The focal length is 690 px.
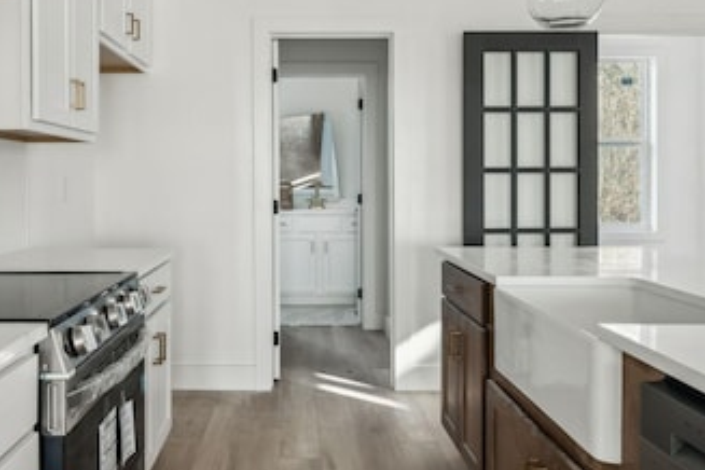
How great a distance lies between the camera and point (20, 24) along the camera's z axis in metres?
1.93

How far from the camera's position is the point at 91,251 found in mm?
2972

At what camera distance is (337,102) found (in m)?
6.88

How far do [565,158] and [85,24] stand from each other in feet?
9.26

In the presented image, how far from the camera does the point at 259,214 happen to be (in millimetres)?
3995

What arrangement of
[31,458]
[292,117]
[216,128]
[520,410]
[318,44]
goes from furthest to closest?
[292,117]
[318,44]
[216,128]
[520,410]
[31,458]

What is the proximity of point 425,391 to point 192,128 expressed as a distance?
2034 mm

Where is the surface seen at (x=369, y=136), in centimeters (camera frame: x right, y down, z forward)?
(13, -81, 562)

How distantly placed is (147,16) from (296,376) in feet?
7.60

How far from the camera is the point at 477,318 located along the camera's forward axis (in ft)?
8.65

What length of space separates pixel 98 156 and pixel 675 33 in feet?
11.4

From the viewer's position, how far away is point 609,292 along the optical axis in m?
2.48

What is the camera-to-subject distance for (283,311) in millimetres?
6444

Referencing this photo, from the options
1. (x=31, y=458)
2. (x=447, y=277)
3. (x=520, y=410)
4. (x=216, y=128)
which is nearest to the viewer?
(x=31, y=458)

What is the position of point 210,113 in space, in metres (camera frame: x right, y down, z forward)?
(-0.84, -0.72, 3.94)

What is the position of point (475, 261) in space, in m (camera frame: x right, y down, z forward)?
(0.48, 0.10, 2.83)

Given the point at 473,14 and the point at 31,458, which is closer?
the point at 31,458

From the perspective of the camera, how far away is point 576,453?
171cm

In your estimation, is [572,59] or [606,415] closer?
[606,415]

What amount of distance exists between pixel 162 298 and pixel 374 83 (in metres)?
3.25

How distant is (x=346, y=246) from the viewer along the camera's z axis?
6.71 meters

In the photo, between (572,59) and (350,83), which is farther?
(350,83)

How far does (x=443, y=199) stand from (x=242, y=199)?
3.85ft
